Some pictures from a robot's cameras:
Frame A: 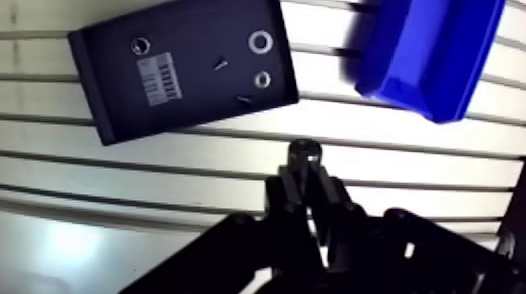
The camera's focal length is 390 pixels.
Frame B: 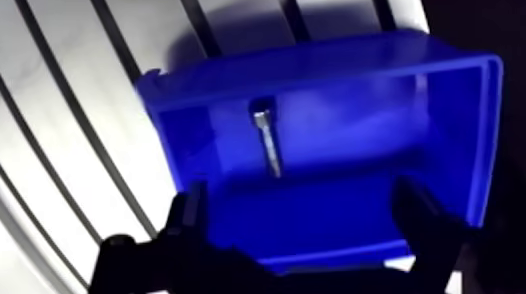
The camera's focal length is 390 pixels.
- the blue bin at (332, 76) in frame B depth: 15 cm.
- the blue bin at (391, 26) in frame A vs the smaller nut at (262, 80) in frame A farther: The smaller nut.
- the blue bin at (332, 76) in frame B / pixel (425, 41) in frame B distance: 7 cm.
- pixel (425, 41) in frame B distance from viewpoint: 18 cm.
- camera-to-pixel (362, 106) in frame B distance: 23 cm.
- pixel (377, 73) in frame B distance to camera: 14 cm.
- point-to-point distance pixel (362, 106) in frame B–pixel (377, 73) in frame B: 9 cm.
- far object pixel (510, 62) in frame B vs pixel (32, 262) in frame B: Pixel (510, 62) in frame B.
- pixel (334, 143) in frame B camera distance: 24 cm.
